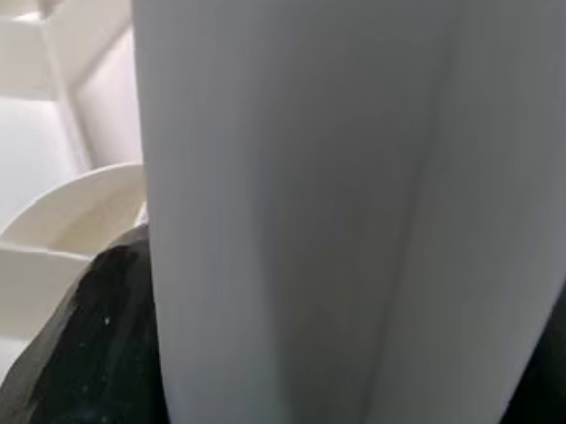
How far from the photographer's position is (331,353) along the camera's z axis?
53 mm

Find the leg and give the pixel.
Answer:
(374, 115)

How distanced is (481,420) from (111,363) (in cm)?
3.4

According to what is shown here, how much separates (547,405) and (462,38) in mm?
33

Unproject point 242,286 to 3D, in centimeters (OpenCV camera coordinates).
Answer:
(-0.3, 0.6, 5.2)

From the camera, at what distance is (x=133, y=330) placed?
61mm

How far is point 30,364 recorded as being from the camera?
0.060 m

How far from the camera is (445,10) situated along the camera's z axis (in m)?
0.047

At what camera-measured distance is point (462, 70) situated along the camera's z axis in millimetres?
49

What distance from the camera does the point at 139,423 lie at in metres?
0.058

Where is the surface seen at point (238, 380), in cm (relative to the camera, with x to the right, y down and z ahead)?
(-0.4, 1.4, 5.6)

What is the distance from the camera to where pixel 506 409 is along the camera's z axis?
61 mm

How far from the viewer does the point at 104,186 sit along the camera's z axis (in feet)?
0.481
